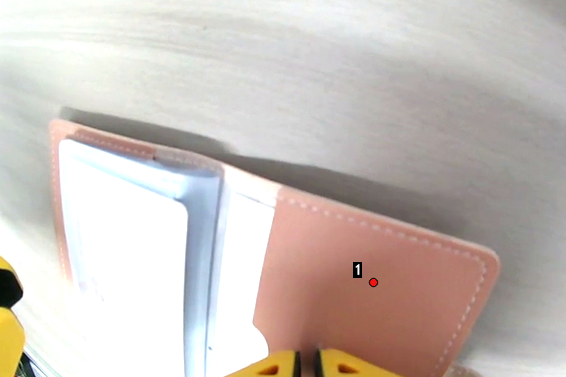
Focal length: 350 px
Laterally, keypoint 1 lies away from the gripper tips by 1.2 cm right.
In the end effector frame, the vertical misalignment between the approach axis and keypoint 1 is 2.9 cm up.
